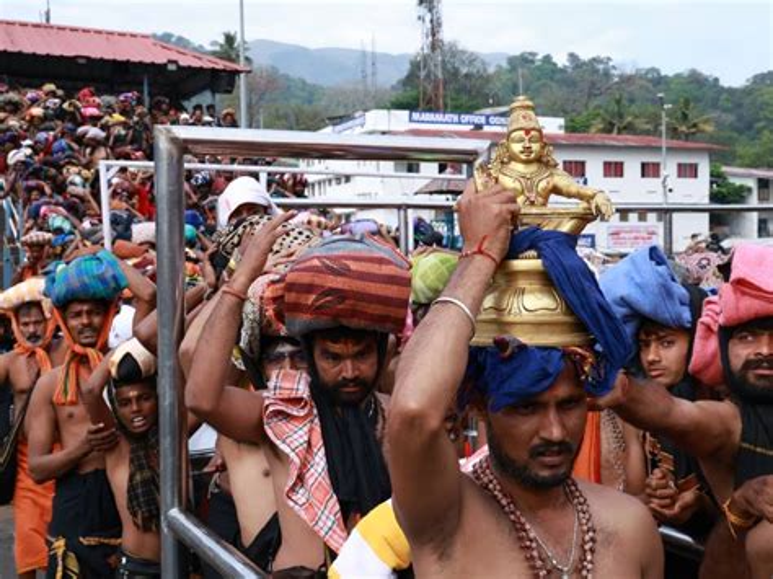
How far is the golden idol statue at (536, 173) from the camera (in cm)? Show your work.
Opposite edges: (512, 102), (608, 219)
Physical size ≈ 28.6 cm
Apparent size = √((608 - 512)² + (219 - 102)²) = 151 px
Focal length ≈ 990 px
Depth = focal length × physical size / apparent size = 990 × 28.6 / 151 = 187.5 cm
